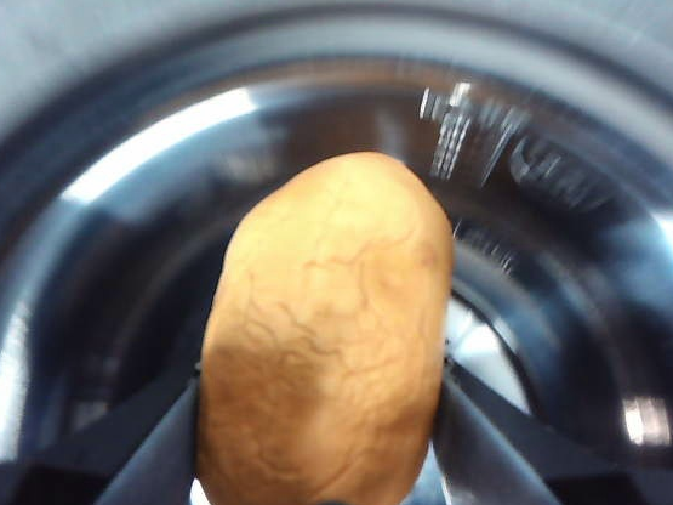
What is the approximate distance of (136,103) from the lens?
15.1cm

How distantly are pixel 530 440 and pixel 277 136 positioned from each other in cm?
11.4

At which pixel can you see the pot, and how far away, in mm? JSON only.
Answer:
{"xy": [112, 211], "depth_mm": 169}

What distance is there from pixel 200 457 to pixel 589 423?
5.60 inches

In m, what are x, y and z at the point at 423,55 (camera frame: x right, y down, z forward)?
(0.023, -0.051, 0.143)

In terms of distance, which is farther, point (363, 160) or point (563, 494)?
point (363, 160)

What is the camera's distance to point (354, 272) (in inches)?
3.89

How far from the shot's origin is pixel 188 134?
0.532 feet

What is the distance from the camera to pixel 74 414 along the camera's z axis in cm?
18.6

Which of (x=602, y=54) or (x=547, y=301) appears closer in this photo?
(x=602, y=54)

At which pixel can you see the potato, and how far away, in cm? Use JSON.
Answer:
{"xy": [329, 346], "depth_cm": 9.3}

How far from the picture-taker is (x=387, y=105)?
0.154 metres

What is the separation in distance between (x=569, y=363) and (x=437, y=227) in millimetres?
113

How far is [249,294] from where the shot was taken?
10.0 cm

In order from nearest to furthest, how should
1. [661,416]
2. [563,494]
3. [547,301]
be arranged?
1. [563,494]
2. [661,416]
3. [547,301]

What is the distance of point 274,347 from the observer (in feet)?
0.311

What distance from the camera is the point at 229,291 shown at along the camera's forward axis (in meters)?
0.103

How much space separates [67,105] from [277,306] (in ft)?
0.317

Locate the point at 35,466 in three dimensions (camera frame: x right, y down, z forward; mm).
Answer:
(-36, 25, 64)
